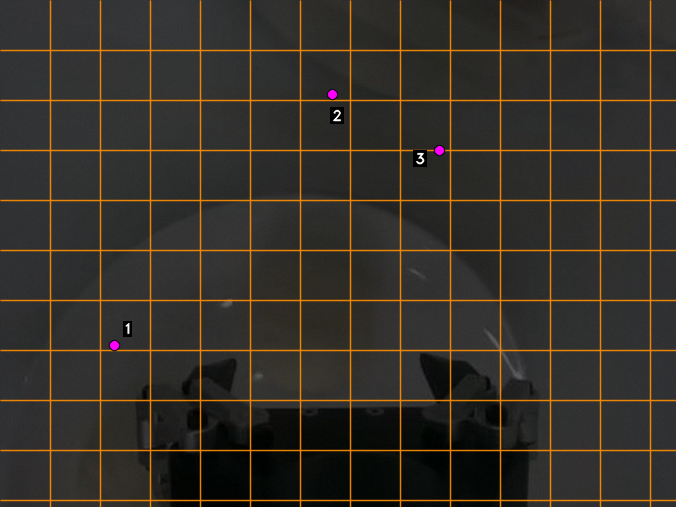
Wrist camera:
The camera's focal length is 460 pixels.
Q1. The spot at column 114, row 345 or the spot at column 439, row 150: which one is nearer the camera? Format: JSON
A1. {"estimate": "spot at column 114, row 345"}

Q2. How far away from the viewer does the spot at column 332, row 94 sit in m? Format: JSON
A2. {"estimate_m": 0.289}

